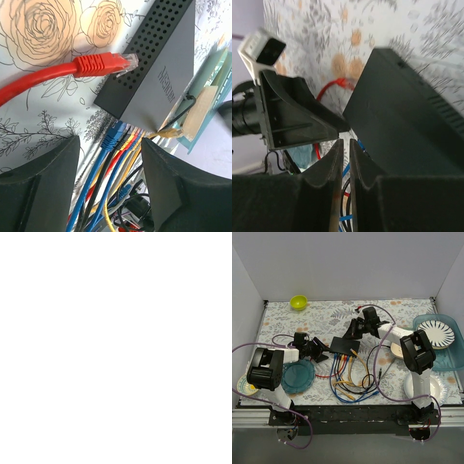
The z-distance from the camera to the single switch at <153, 72> is 14 cm.
The z-distance from the camera to the spot at <182, 210> is 6 cm.
The z-distance from the camera to the spot at <6, 130> is 9 cm.
The z-distance from the camera to the spot at <132, 130> is 21 cm.
